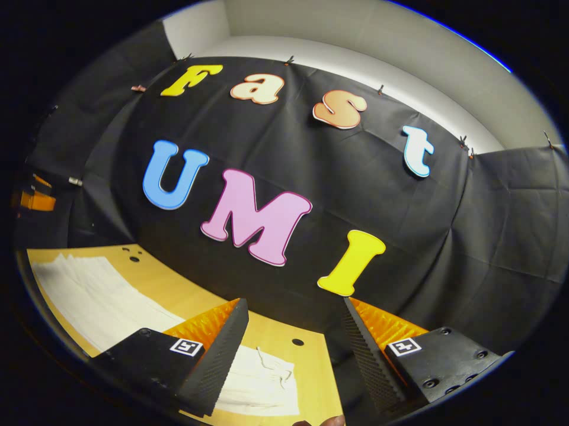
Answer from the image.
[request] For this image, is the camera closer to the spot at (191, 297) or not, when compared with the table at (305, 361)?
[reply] nope
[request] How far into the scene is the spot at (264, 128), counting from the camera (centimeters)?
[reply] 72.3
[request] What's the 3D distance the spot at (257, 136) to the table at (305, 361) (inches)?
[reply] 40.8
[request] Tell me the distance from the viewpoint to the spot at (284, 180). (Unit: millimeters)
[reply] 728
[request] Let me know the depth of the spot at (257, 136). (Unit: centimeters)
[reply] 72.7
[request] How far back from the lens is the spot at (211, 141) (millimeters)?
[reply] 738
